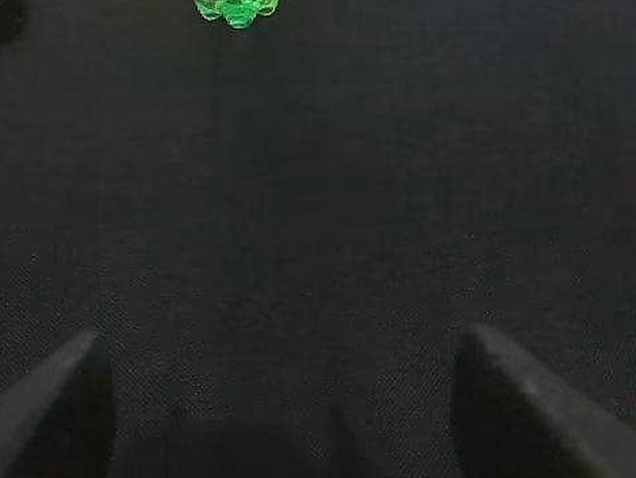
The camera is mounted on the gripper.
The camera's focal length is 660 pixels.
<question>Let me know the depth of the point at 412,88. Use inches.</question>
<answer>15.5 in</answer>
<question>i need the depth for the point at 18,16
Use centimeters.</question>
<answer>43.2 cm</answer>
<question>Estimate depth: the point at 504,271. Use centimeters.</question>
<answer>32.0 cm</answer>
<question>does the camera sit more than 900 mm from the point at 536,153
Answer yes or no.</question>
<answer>No</answer>
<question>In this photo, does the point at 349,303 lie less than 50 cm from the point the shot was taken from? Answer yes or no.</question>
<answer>Yes</answer>
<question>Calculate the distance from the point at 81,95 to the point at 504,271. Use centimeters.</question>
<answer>25.9 cm</answer>
